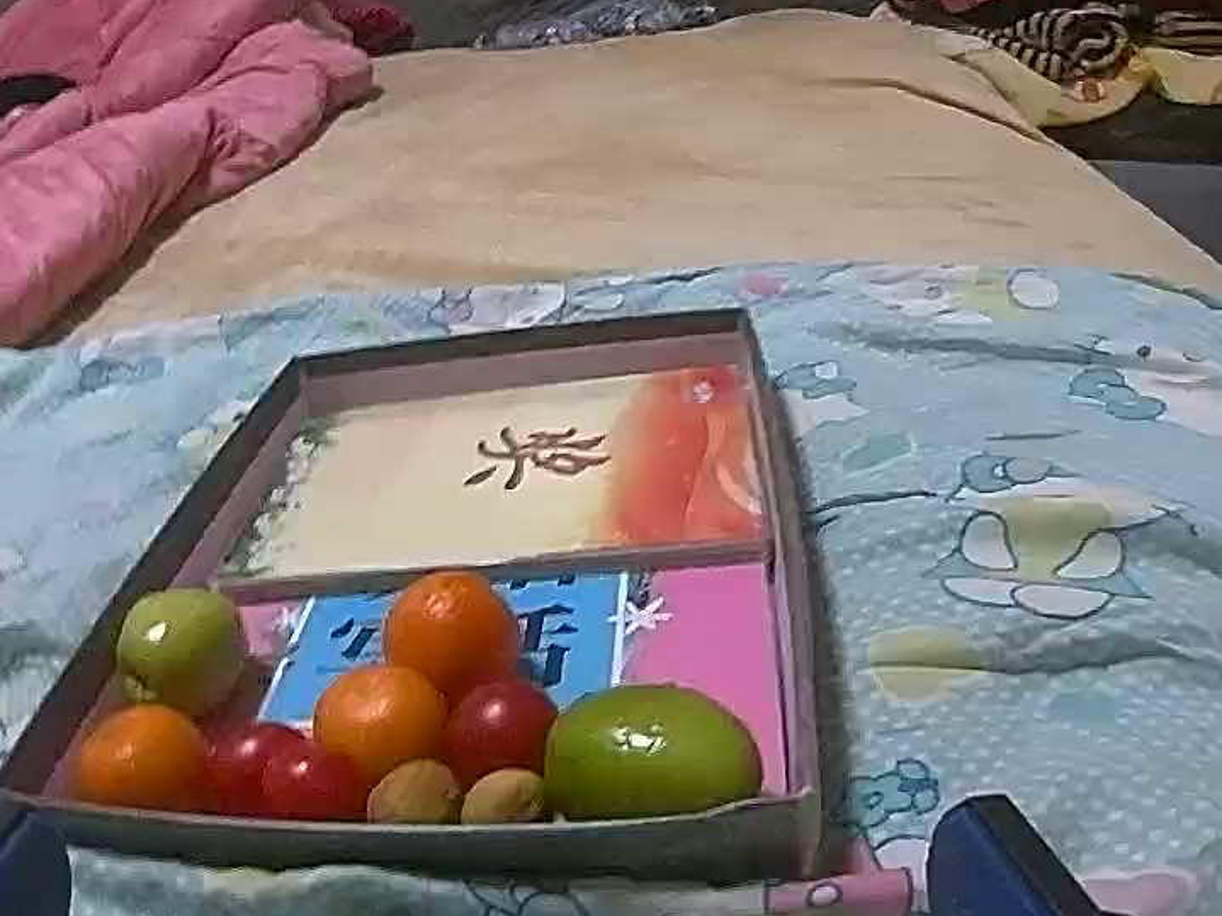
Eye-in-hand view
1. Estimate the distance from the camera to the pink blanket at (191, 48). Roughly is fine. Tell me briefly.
Roughly 150 centimetres from the viewpoint.
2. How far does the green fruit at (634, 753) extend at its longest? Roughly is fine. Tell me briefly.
My estimate is 5 centimetres.
